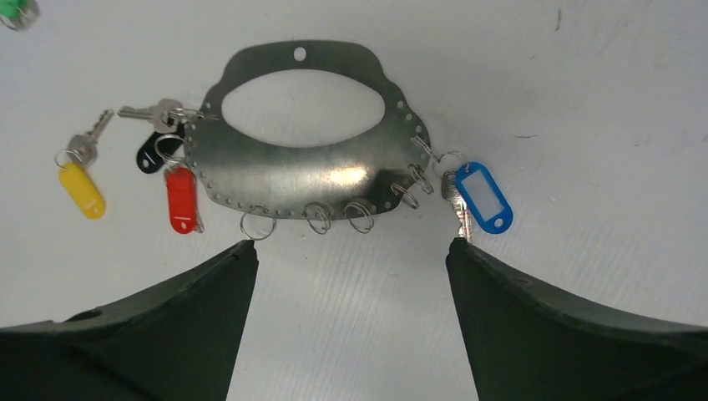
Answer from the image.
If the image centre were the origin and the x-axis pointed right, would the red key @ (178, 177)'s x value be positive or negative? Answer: negative
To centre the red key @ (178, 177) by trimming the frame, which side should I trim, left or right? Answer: right
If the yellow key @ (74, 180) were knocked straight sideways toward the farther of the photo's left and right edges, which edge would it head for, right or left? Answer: right
